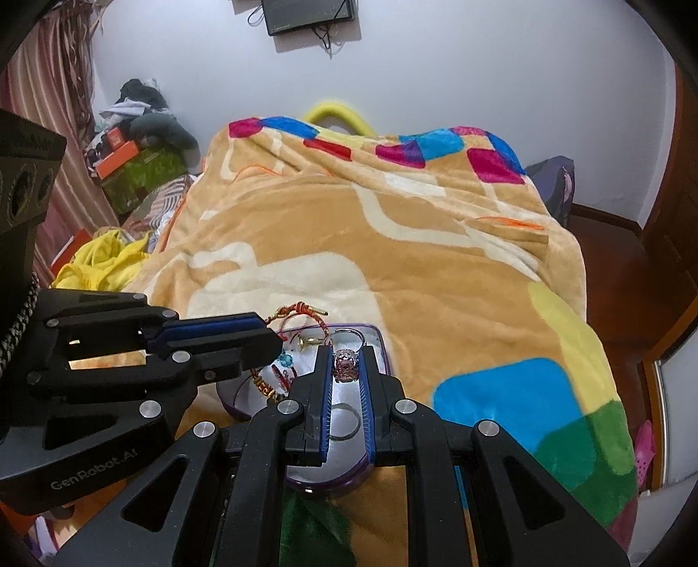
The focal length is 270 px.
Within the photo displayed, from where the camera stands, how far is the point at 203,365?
8.8 cm

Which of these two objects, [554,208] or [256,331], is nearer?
[256,331]

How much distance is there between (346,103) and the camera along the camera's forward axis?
1.07 metres

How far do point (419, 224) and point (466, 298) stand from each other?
95 mm

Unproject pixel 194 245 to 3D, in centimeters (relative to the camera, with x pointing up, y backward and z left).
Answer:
(5.2, -28.9, 17.5)

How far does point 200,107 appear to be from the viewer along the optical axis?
115.8 centimetres

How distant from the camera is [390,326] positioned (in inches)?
7.37

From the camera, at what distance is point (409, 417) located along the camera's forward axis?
0.238 ft

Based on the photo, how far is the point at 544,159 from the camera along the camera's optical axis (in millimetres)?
972

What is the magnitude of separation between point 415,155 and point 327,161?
21.5cm

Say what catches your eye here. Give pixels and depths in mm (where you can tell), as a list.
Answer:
- plain silver ring (345,421)
- pink stone (346,365): 119 mm
- purple-rimmed jewelry tray (381,345)
- wood floor (620,244)

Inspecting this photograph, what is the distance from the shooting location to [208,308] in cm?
22.2

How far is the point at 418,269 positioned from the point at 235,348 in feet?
0.54

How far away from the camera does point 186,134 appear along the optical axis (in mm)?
1258

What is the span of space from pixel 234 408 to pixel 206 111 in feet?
5.52

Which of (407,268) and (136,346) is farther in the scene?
(407,268)

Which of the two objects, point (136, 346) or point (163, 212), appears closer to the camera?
point (136, 346)

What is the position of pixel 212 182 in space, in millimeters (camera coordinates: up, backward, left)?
(225, -493, 269)
